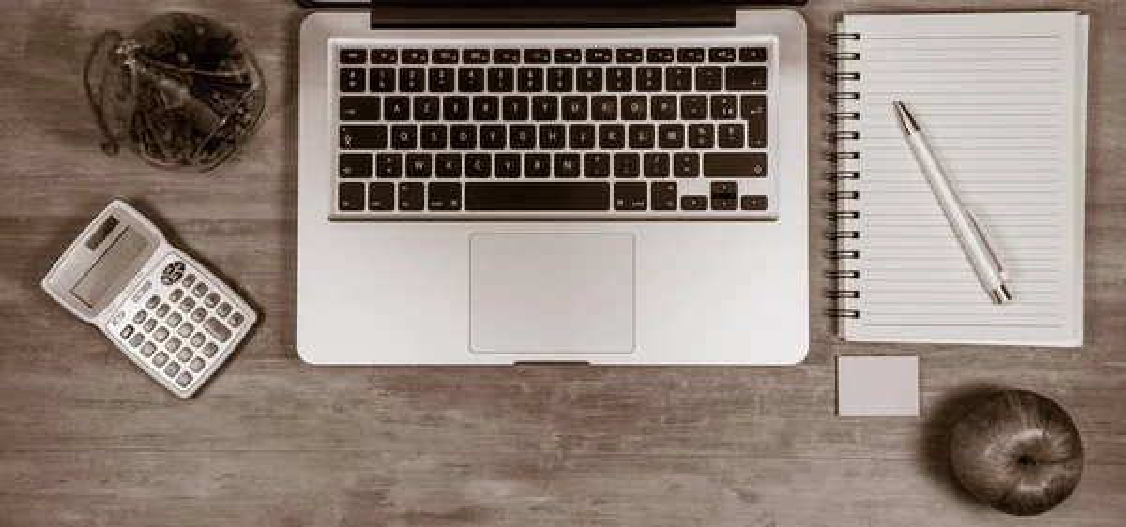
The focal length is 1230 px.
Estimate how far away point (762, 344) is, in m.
0.78
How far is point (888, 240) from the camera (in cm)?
79.1
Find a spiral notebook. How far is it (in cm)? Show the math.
Pixel: (988, 160)
Endpoints: (954, 340), (965, 17)
Apparent size = √((965 − 954)² + (340 − 17)²) = 323 px
Physical size ≈ 20.7 cm
Depth = focal length × physical size ÷ apparent size = 1230 × 20.7 ÷ 323 = 78.8 cm
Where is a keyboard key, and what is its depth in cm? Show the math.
Pixel: (537, 195)
Endpoints: (466, 195), (608, 195)
Apparent size = 608 − 466 = 142 px
Physical size ≈ 9.1 cm
Depth = focal length × physical size ÷ apparent size = 1230 × 9.1 ÷ 142 = 78.8 cm
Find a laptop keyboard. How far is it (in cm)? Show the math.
Pixel: (554, 135)
Endpoints: (340, 135), (764, 135)
Apparent size = 764 − 340 = 424 px
Physical size ≈ 26.9 cm
Depth = focal length × physical size ÷ apparent size = 1230 × 26.9 ÷ 424 = 78.0 cm
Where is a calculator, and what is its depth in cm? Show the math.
Pixel: (151, 299)
Endpoints: (76, 240), (226, 359)
Apparent size = √((226 − 76)² + (359 − 240)²) = 191 px
Physical size ≈ 12.3 cm
Depth = focal length × physical size ÷ apparent size = 1230 × 12.3 ÷ 191 = 79.2 cm
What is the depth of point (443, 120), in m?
0.78
